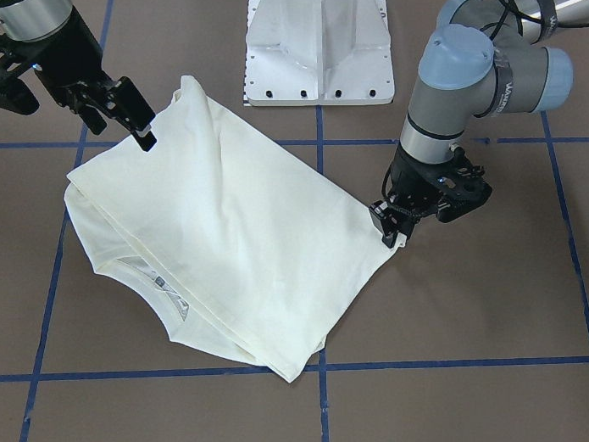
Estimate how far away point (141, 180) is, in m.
0.930
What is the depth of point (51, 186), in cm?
93.8
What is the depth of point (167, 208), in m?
0.924
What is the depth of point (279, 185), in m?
0.951
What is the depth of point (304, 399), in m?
0.813
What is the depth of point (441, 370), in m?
0.839
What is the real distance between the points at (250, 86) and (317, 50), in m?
0.141
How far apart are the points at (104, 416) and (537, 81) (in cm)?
70.2
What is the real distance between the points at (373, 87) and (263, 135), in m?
0.213
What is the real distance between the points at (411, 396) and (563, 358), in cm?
23.3
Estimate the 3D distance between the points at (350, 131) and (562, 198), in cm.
37.6
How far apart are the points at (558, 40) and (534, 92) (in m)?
0.527
